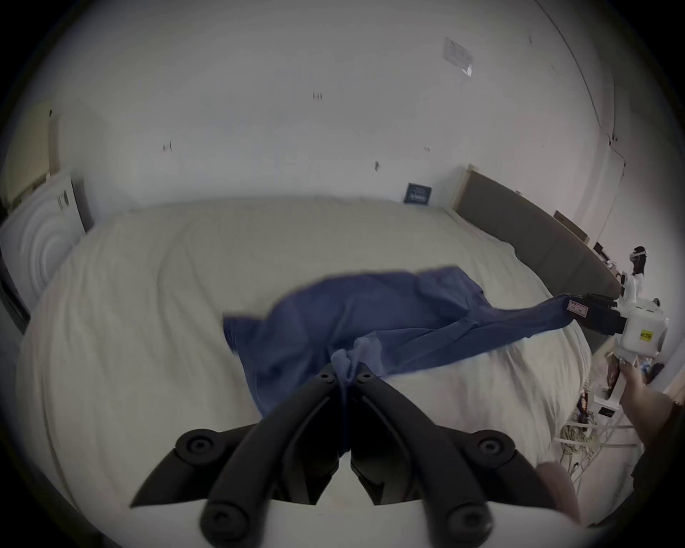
Prompt: Depth reading at the spot at [385, 179], in centimeters? A rough figure will do.
Response: approximately 96 centimetres

Prompt: Depth reading at the spot at [502, 260], in centimeters? A rough figure will do.
Response: approximately 70 centimetres

Prompt: Depth reading at the spot at [434, 405], in centimeters? A rough figure will do.
Response: approximately 25 centimetres

Prompt: Depth reading at the spot at [434, 108], in centimeters? A rough figure will do.
Response: approximately 74 centimetres

Prompt: Depth reading at the spot at [196, 195], in centimeters? A rough figure will do.
Response: approximately 71 centimetres

Prompt: Depth reading at the spot at [486, 211], in centimeters? A rough figure will do.
Response: approximately 91 centimetres

Prompt: So how far is the spot at [385, 179] from the spot at [486, 211], in centimeters? A rough figure will do.
Response: approximately 59 centimetres

Prompt: In the actual world, the spot at [434, 405] is how far from the spot at [196, 195], in centimeters? A rough figure will do.
Response: approximately 108 centimetres

